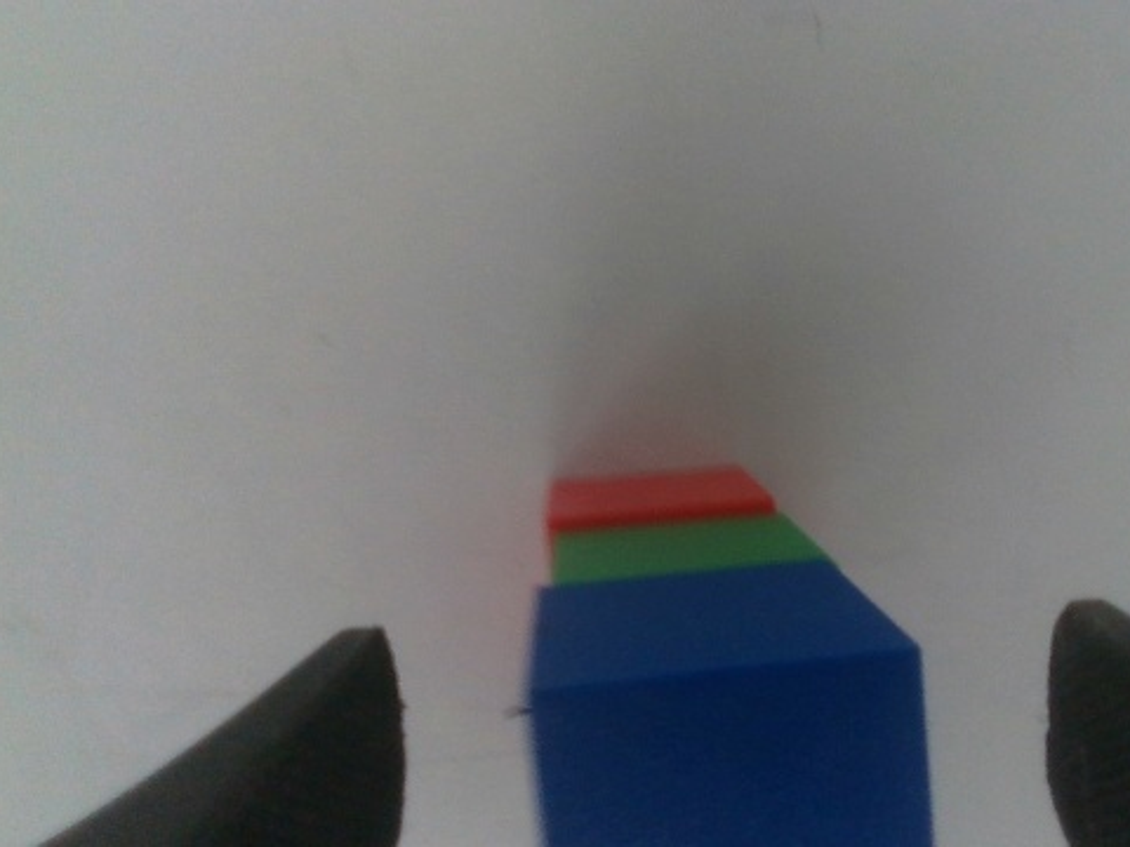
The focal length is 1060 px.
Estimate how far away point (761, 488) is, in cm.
26.6
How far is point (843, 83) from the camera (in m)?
0.266
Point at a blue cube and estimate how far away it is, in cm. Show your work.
Position in the image: (728, 683)
Opposite edges: (530, 704), (921, 704)
Size in pixels = 921 - 530 = 391 px
Real size ≈ 6.6 cm
Depth = focal length · real size / size in pixels = 1060 · 6.6 / 391 = 17.9 cm
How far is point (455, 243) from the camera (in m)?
0.256
